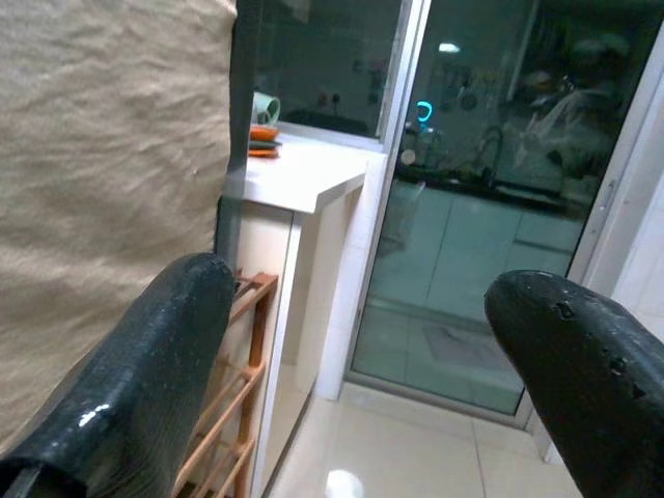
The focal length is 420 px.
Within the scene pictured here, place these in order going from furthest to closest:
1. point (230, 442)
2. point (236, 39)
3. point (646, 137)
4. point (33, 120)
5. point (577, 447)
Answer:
point (646, 137), point (230, 442), point (236, 39), point (33, 120), point (577, 447)

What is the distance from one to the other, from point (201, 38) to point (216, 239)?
21.2 cm

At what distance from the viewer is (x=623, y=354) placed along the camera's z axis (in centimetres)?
6.2

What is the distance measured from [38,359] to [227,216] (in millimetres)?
262

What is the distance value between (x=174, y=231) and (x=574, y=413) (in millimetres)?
378

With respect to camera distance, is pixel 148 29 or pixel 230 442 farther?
pixel 230 442

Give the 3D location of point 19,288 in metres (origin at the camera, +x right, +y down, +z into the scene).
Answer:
(-0.185, 0.025, 0.261)

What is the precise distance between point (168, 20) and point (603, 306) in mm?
365

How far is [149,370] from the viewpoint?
0.200 ft

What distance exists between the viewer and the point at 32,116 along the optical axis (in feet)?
0.806

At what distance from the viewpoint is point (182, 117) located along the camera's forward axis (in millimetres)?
371

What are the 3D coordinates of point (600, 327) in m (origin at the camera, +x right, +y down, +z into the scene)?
(0.045, 0.013, 0.068)

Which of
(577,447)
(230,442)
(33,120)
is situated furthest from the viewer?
(230,442)

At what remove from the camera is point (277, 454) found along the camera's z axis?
92.2 cm

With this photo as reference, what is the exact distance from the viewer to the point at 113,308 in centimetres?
33.9

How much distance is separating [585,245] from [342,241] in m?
0.605

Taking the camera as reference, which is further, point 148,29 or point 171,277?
point 148,29

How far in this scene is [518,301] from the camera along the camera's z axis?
89mm

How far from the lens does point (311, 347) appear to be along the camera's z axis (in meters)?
1.028

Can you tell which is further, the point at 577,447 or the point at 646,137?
the point at 646,137

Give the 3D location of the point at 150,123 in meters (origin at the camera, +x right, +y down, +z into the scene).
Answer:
(-0.137, -0.098, 0.336)

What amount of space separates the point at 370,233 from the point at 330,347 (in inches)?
13.35

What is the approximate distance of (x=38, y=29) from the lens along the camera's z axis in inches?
9.43
